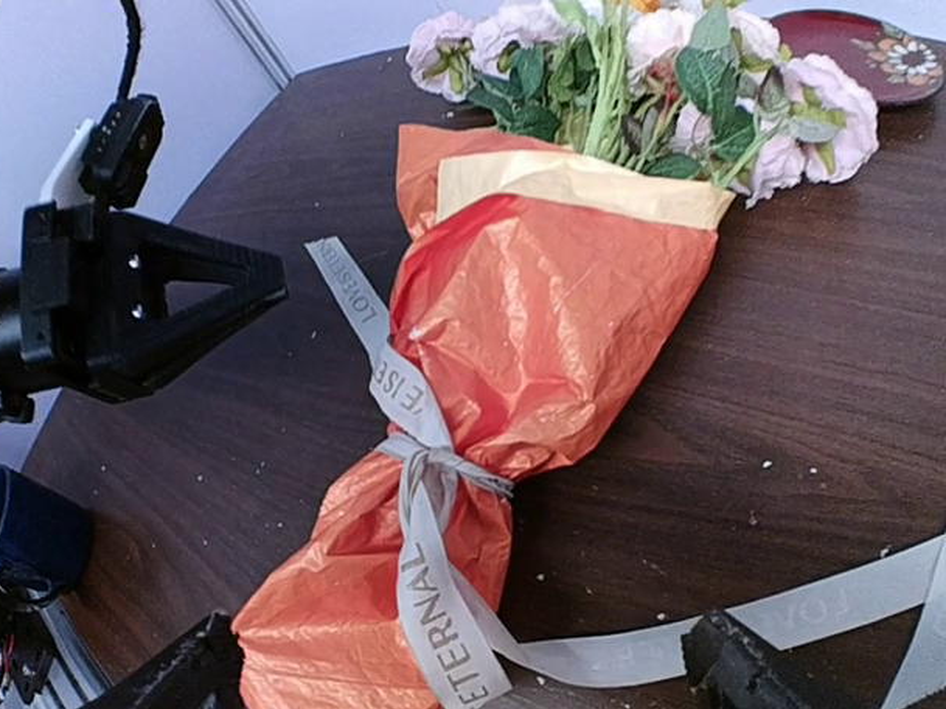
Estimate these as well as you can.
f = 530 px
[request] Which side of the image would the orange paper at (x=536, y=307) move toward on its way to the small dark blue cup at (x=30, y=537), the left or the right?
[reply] left
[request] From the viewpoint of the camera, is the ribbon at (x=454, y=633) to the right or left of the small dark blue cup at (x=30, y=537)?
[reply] right
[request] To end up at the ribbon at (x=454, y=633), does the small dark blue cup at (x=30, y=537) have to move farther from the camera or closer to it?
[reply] closer
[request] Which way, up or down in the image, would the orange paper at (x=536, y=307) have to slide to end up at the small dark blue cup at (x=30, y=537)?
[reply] down
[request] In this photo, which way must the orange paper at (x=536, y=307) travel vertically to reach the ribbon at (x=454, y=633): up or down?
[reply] down
